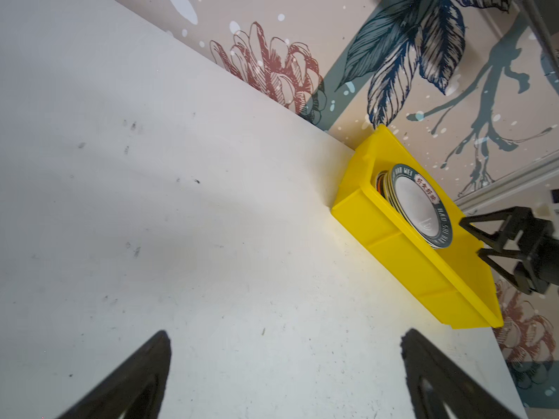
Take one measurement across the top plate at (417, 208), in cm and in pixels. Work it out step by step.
Real size ≈ 19.2 cm
Edge pixels: (387, 171), (452, 237)
Apparent size = √((452 - 387)² + (237 - 171)²) = 93 px
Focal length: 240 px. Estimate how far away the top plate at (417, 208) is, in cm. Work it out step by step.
Distance from the camera = focal length × real size / apparent size = 240 × 19.2 / 93 = 49.5 cm
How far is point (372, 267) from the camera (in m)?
0.445
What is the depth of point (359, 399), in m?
0.305
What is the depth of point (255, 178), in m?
0.374
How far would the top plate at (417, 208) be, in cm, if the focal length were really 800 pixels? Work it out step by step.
Distance from the camera = focal length × real size / apparent size = 800 × 19.2 / 93 = 165.2 cm
